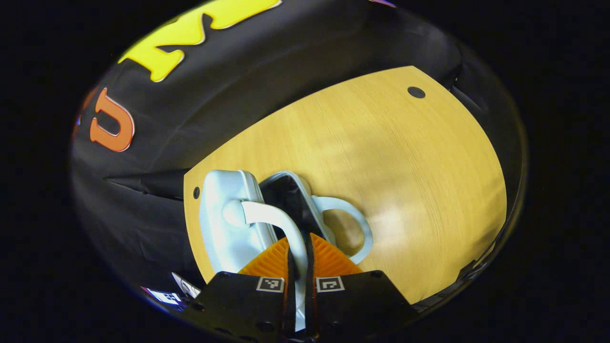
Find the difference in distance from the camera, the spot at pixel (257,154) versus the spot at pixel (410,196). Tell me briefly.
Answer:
Around 168 mm, I think.
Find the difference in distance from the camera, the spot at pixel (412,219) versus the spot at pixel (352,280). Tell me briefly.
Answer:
Around 175 mm, I think.
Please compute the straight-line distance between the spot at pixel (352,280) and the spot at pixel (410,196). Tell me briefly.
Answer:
approx 269 mm
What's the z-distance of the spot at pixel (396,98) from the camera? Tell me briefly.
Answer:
Somewhere near 306 mm.
